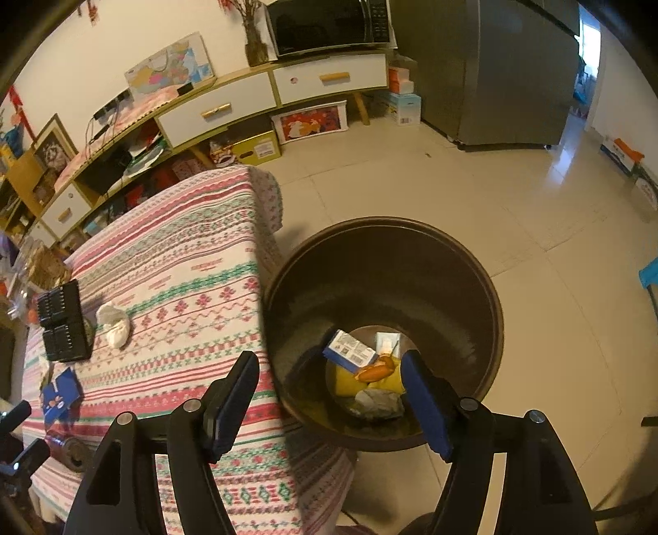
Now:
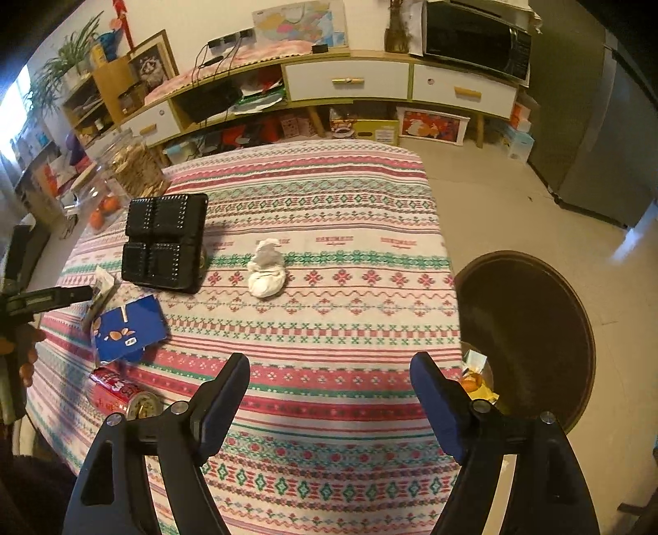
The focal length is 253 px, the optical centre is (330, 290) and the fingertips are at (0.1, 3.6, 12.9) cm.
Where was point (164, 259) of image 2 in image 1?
[62, 338]
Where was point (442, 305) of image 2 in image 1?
[241, 312]
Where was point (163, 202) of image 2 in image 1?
[53, 296]
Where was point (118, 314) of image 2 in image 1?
[52, 387]
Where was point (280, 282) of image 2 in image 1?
[124, 333]
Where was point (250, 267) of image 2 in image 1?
[107, 327]
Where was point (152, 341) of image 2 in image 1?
[72, 401]
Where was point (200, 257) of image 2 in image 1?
[85, 328]
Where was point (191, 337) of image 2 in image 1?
[92, 391]
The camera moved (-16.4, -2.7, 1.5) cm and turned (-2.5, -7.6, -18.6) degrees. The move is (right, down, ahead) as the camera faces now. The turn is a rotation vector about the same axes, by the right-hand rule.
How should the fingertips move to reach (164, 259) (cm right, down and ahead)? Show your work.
Match in image 1: (62, 338)
Lens distortion: too large to triangulate
Depth ~ 22.2 cm
Right of the camera ~ -17.3 cm
Down from the camera ~ -3.2 cm
Offset = (right, down, depth) - fingertips = (-17.3, -3.2, 22.2) - (0.1, 3.6, 12.9) = (-17.4, -6.8, 9.3) cm
Is that point where the fingertips would close? no
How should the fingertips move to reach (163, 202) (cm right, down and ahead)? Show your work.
Match in image 1: (53, 296)
Lens distortion: too large to triangulate
Depth ~ 22.0 cm
Right of the camera ~ -18.2 cm
Down from the camera ~ -9.5 cm
Offset = (right, down, depth) - fingertips = (-18.2, -9.5, 22.0) - (0.1, 3.6, 12.9) = (-18.3, -13.1, 9.1) cm
Is that point where the fingertips would close? no
